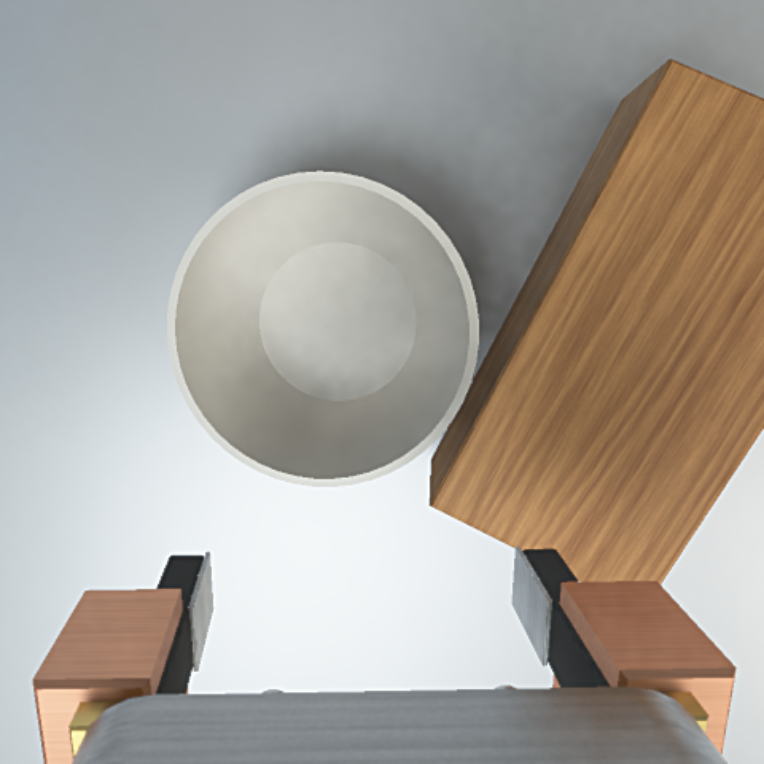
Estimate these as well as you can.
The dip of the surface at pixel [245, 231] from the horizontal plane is 70 degrees.
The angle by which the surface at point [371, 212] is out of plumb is 24 degrees.
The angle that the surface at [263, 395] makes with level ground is 58 degrees.
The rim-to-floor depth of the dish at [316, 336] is 38 millimeters.
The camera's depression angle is 79 degrees.
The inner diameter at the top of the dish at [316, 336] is 86 millimeters.
